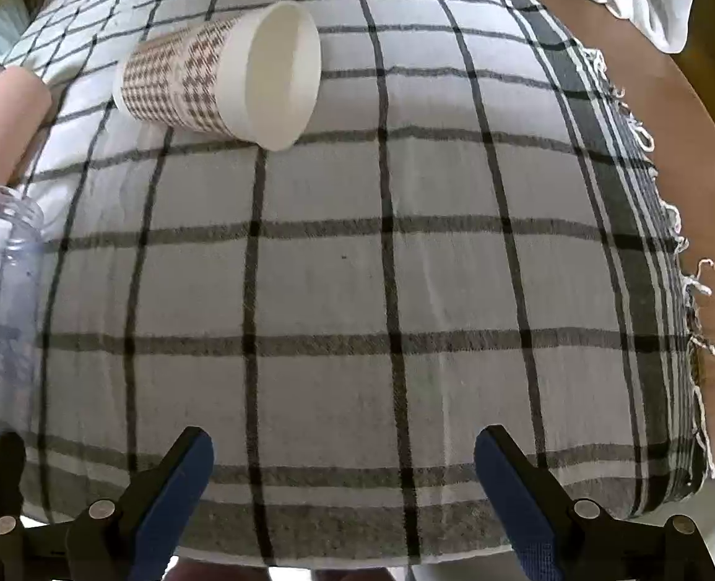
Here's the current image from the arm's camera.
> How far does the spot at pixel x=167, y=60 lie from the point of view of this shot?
About 130mm.
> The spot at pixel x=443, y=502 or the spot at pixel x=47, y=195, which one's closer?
The spot at pixel x=443, y=502.
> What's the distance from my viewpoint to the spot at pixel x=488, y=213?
About 167mm.
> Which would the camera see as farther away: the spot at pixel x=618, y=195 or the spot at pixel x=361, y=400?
The spot at pixel x=618, y=195.
